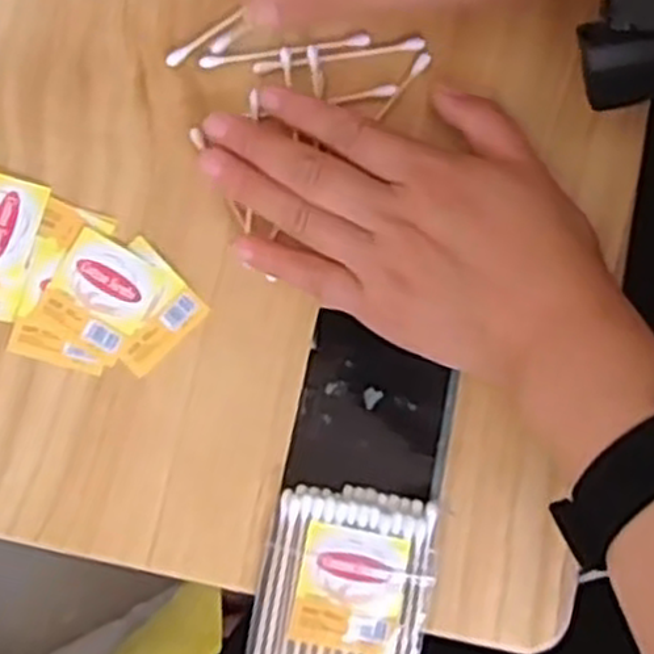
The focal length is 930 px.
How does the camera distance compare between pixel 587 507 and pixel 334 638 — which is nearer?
pixel 587 507

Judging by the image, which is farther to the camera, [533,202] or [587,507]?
[533,202]

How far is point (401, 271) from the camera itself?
353mm

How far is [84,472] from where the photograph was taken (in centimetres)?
37.8

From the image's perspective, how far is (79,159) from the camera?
381 mm

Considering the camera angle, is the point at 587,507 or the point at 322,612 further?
the point at 322,612

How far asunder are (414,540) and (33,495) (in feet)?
0.48

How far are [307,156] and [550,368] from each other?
11.8 cm

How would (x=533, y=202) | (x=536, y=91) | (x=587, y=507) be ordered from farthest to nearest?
(x=536, y=91), (x=533, y=202), (x=587, y=507)

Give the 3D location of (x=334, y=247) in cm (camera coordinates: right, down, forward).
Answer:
(0.3, -3.1, 35.7)

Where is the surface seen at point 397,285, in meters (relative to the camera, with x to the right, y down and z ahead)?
(0.027, -0.016, 0.355)

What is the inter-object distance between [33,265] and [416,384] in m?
0.16

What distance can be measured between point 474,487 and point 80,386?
0.524 ft

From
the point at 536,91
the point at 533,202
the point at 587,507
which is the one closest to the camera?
the point at 587,507

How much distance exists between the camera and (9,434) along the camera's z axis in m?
0.38

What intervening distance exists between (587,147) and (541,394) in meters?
0.12

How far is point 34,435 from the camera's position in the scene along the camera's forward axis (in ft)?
1.24

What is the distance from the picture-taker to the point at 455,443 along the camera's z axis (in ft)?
1.24

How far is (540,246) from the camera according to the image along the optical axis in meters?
0.34

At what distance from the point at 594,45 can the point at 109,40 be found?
0.648 ft

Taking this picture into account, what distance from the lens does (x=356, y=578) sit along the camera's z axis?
0.37 meters

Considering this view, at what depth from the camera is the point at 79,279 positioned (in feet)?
1.24

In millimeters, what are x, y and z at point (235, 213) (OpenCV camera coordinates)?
(-36, -46, 372)
